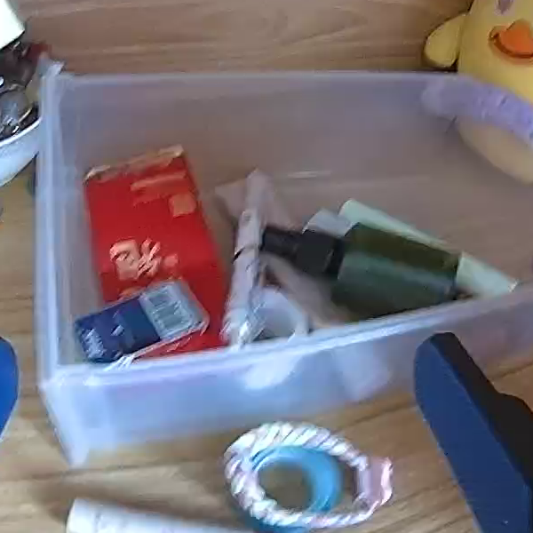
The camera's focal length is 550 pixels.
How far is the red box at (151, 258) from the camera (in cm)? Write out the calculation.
Physical size ~ 5.5 cm
Edges: (98, 273), (214, 241)
Apparent size = sqrt((214 - 98)**2 + (273 - 241)**2) = 120 px
Distance = focal length * physical size / apparent size = 550 * 5.5 / 120 = 25.2 cm
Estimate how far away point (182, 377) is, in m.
0.157
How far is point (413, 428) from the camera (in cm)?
22.1
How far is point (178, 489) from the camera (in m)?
0.194
